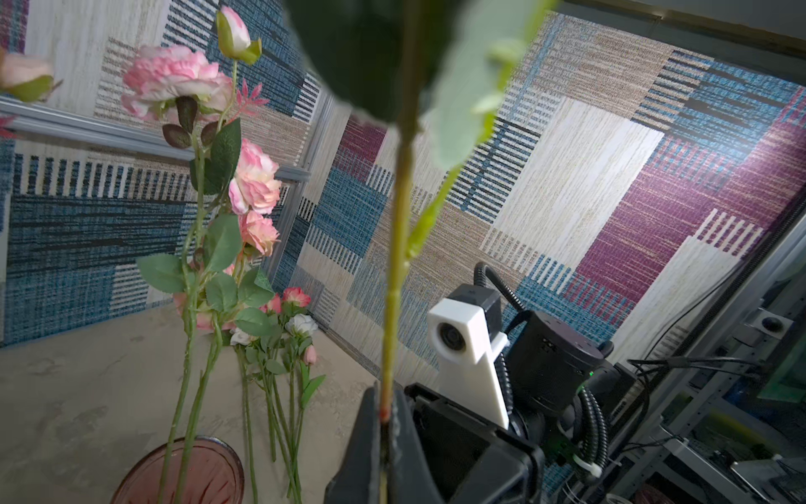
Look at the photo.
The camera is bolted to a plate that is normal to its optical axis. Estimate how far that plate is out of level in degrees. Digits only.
75
